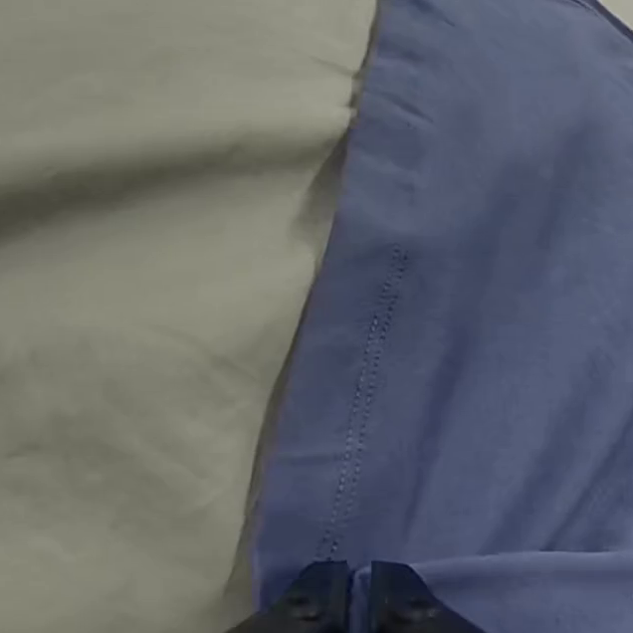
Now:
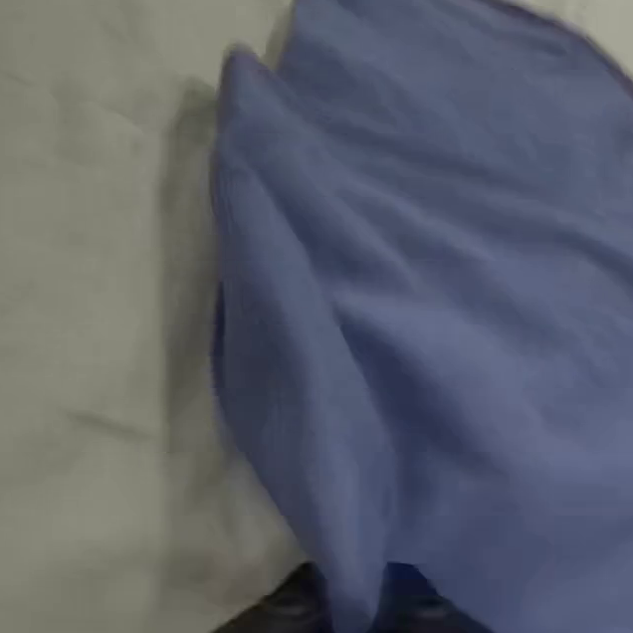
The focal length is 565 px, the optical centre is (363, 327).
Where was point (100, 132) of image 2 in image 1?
out of view
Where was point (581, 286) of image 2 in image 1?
[582, 89]
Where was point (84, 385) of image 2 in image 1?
[317, 43]
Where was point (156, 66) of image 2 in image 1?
out of view
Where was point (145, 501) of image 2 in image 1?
[355, 85]
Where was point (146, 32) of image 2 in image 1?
out of view
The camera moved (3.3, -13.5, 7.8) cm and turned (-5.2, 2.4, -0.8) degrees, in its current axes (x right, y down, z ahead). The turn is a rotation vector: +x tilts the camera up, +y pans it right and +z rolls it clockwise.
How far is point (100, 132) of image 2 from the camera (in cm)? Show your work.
Match in image 1: out of view, so can't triangulate
Depth by eye ≈ 13.1 cm
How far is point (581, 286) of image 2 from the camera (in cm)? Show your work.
Match in image 1: (582, 89)
Lens distortion: too large to triangulate
Depth by eye ≈ 18.4 cm
